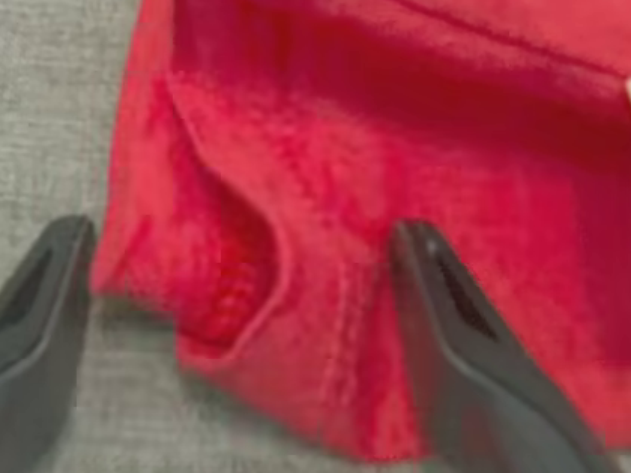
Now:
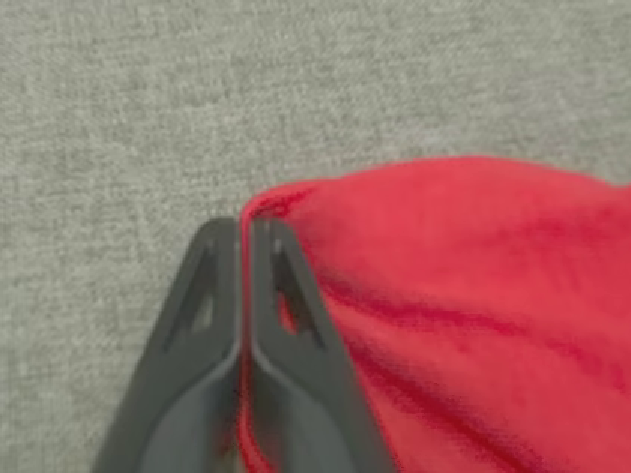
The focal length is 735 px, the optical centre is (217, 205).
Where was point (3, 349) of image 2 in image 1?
out of view
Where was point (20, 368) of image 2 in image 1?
out of view
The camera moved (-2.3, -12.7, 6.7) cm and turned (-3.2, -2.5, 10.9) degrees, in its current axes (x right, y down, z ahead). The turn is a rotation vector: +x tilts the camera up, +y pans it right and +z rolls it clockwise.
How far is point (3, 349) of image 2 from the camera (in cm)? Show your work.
Match in image 1: out of view, so can't triangulate
Depth: about 9.4 cm
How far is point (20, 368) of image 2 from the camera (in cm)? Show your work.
Match in image 1: out of view, so can't triangulate
Depth: about 9.3 cm
